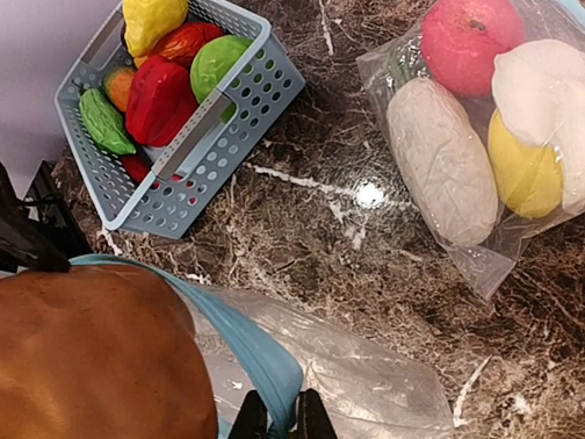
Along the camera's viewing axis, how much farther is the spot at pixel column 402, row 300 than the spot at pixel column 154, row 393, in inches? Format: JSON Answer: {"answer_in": 7.8}
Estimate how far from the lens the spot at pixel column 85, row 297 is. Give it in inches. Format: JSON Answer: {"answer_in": 2.6}
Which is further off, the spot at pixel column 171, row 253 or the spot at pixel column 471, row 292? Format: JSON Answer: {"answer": "spot at pixel column 171, row 253"}
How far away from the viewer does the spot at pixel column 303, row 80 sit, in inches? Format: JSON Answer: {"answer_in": 13.3}
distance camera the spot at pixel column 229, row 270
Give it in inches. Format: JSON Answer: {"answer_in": 13.2}
